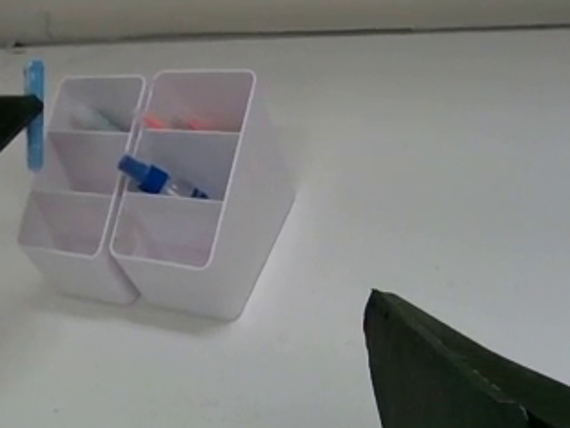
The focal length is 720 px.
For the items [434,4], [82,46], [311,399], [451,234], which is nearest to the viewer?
[311,399]

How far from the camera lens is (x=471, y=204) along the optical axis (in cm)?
58.5

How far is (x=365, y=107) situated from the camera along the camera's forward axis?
0.695 m

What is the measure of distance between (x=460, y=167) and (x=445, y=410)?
0.525 metres

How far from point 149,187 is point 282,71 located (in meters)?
0.273

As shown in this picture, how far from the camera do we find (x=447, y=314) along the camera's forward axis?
52.2 centimetres

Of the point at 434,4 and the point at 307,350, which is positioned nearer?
the point at 307,350

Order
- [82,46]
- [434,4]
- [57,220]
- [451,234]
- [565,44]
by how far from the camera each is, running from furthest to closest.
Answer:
[82,46]
[434,4]
[565,44]
[57,220]
[451,234]

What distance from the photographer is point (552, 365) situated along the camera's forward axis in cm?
47.8

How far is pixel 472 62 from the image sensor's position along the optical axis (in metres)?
0.699

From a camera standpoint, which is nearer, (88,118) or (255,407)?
(255,407)

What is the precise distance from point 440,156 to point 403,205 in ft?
0.197

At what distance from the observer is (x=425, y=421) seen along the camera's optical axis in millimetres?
115

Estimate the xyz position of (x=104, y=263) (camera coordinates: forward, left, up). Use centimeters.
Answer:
(56.3, 14.5, -4.0)

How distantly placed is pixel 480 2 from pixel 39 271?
1.649 ft

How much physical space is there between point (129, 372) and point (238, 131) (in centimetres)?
21.5

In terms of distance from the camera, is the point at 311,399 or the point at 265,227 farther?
the point at 265,227

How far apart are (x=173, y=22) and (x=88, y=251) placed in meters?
0.376

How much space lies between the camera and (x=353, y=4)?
782mm

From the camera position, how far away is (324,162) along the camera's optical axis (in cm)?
66.2

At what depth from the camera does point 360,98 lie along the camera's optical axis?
0.709 m

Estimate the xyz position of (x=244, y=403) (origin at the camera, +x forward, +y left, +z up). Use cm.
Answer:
(51.4, 3.0, -13.6)

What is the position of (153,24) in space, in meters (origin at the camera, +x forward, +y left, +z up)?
(0.911, 0.170, 0.244)
